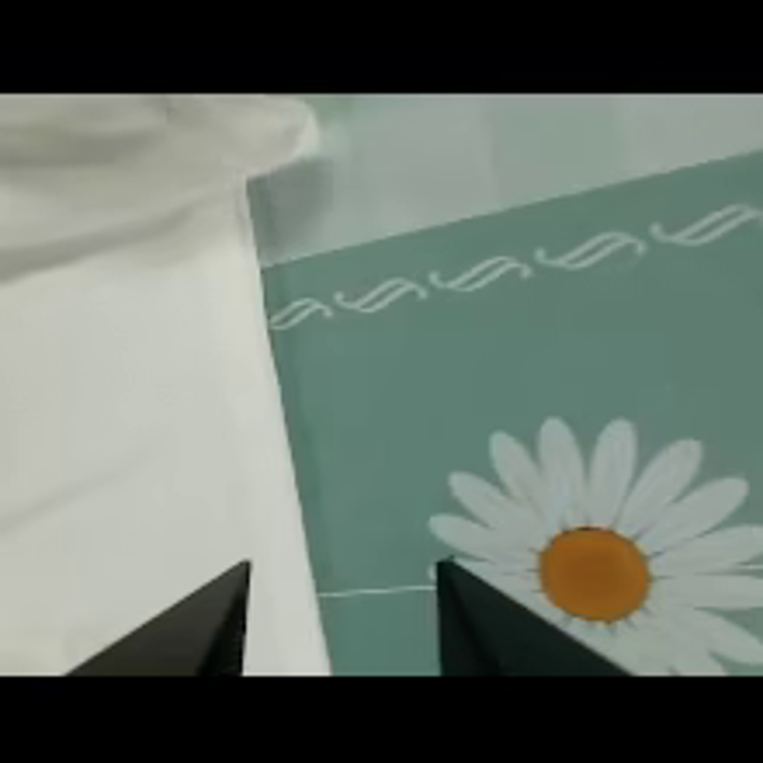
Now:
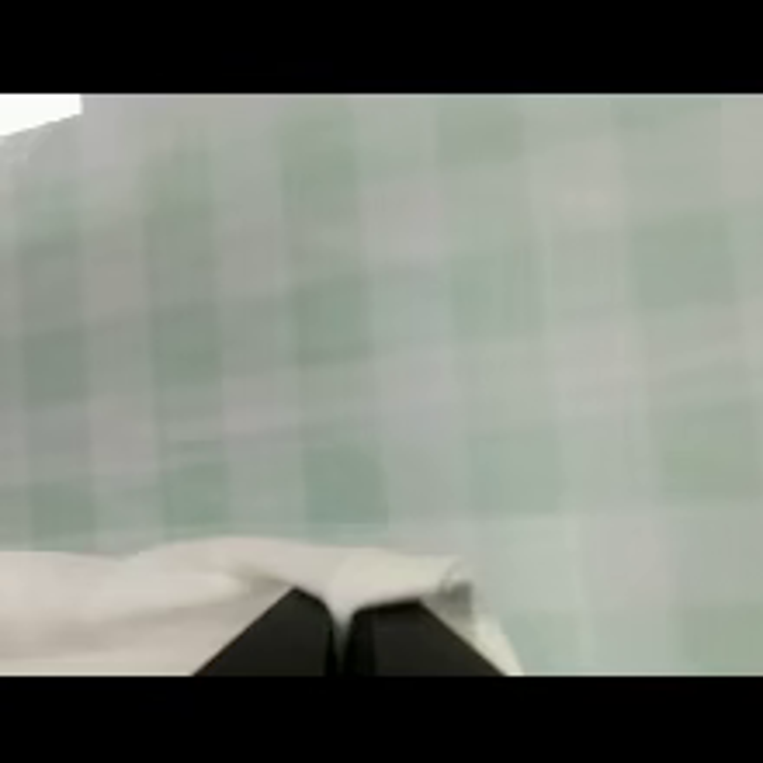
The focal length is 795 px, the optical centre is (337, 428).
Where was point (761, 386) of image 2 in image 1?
out of view
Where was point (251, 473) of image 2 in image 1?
out of view
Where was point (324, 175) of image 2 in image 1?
out of view
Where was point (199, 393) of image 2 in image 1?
out of view
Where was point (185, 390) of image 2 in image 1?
out of view
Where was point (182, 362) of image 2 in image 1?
out of view
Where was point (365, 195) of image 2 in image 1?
out of view
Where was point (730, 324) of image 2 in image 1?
out of view
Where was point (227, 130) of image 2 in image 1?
out of view
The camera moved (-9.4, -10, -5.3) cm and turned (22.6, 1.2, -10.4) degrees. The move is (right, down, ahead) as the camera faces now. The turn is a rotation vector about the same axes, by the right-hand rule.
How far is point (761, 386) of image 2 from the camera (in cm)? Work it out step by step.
In image 1: out of view, so can't triangulate
Depth ~ 32.8 cm
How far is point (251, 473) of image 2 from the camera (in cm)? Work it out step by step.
In image 1: out of view, so can't triangulate
Depth ~ 39.1 cm
